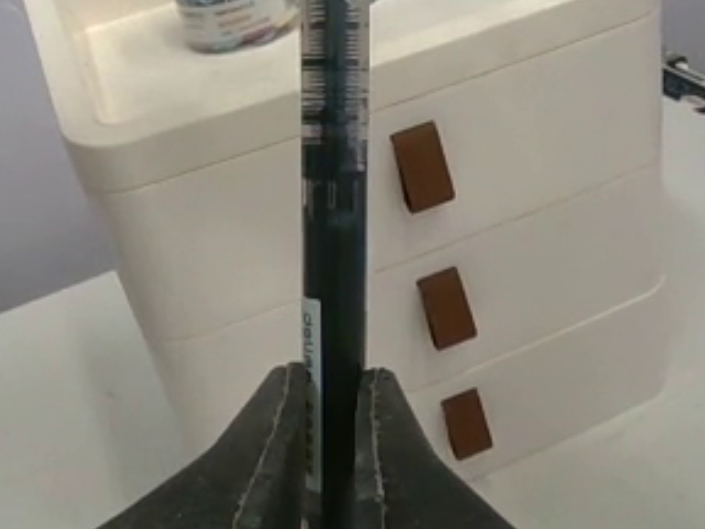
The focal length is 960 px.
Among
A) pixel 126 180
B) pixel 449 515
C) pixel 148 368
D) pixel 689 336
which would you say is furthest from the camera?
pixel 148 368

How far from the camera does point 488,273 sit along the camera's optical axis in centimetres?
45.8

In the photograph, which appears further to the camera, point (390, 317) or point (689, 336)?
point (689, 336)

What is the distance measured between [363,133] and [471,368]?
35.6 cm

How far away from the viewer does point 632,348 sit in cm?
52.0

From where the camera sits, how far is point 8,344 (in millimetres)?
722

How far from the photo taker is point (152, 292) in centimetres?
41.1

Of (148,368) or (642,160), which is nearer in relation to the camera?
(642,160)

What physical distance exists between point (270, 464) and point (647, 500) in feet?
1.41

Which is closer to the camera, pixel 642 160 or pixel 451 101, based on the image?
pixel 451 101

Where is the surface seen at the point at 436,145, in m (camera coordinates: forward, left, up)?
(0.410, -0.036, 0.050)

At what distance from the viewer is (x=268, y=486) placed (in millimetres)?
99

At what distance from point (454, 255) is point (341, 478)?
0.31 meters

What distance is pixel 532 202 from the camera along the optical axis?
44.8 centimetres

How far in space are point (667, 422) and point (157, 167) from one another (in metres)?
0.32

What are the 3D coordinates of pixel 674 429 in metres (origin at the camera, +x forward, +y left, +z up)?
(0.526, -0.179, -0.092)

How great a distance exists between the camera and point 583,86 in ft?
1.41

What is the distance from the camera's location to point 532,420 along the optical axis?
51.6cm

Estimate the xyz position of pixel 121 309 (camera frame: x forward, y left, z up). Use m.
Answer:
(0.730, 0.175, -0.035)

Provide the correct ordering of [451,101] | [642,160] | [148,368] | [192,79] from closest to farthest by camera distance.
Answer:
[451,101], [192,79], [642,160], [148,368]

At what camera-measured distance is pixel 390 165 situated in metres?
0.41

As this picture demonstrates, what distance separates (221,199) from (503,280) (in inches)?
5.78

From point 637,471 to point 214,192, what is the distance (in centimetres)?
27.6
